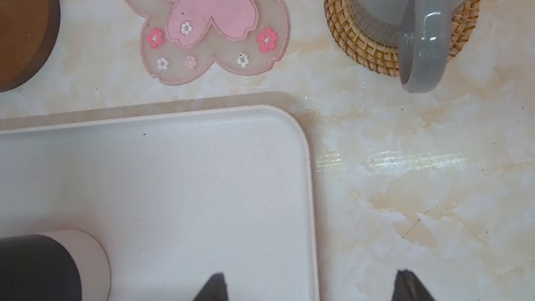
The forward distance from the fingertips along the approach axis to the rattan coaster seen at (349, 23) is 17.7 centimeters.
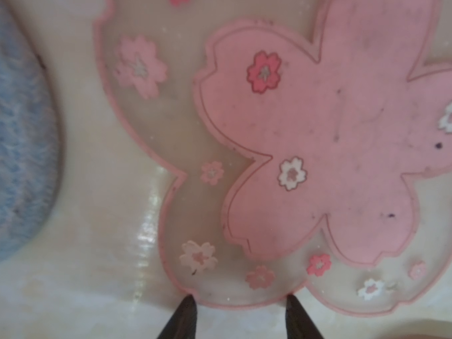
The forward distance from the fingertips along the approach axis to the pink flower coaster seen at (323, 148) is 1.1 centimeters.
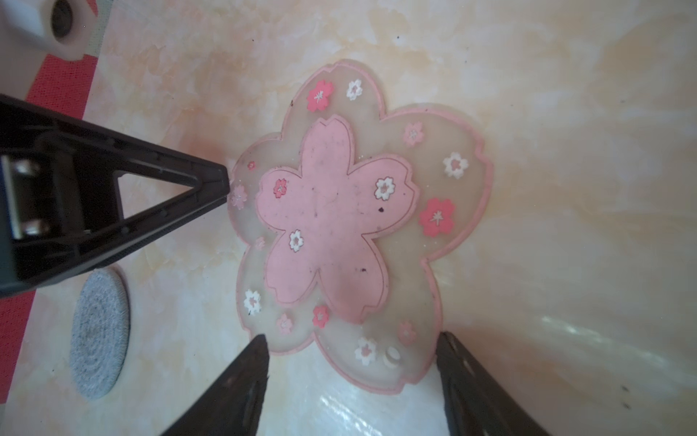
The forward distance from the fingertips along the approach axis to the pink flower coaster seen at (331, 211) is 5.4 centimeters.
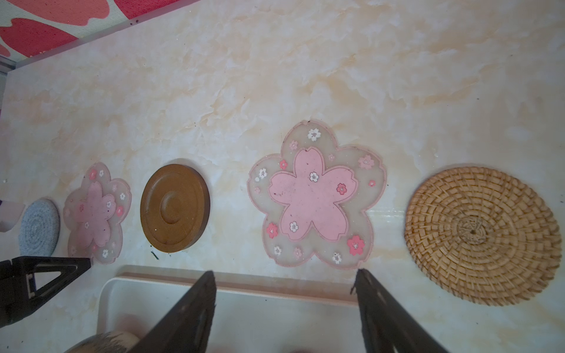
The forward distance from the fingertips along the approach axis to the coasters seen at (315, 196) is 12.1 centimeters.
